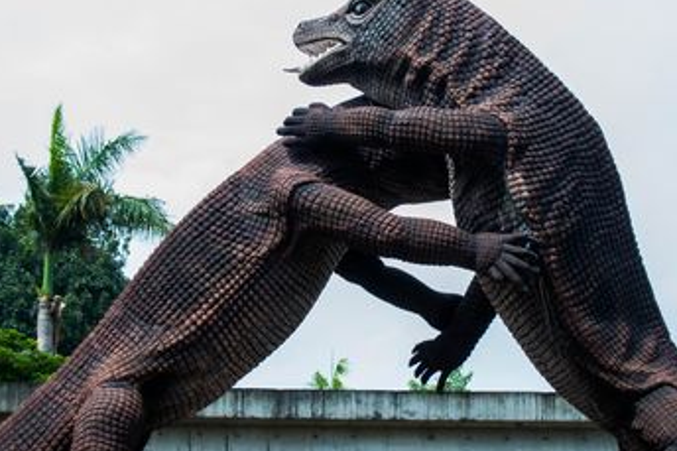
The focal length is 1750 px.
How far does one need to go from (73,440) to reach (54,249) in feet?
69.4

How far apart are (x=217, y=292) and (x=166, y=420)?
2.15ft

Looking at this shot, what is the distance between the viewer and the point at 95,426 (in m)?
7.73

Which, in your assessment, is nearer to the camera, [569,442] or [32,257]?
[569,442]

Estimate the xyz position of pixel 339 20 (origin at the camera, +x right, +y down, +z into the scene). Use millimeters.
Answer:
(5, -1021, 8698)

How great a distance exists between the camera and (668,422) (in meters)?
7.71

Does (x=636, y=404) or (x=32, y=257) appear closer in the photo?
(x=636, y=404)

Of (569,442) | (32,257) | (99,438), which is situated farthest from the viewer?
(32,257)

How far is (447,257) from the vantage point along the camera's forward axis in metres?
7.87

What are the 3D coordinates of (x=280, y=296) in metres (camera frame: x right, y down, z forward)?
(-0.27, 0.33, 8.15)

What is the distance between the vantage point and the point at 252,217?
8.10m

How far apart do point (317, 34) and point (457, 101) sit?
901mm

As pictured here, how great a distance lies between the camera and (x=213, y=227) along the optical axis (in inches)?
321

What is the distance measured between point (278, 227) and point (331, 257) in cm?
34

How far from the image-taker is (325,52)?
8.71 m

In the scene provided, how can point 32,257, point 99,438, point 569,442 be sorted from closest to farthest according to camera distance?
point 99,438 → point 569,442 → point 32,257

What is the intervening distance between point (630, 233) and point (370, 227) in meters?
1.28

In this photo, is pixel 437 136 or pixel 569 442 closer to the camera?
pixel 437 136

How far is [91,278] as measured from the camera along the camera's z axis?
35.4m

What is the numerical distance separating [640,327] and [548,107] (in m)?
1.12

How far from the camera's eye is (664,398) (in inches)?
307

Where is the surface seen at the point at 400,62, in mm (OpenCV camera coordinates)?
(301, -794, 8475)

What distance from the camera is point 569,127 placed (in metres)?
8.21
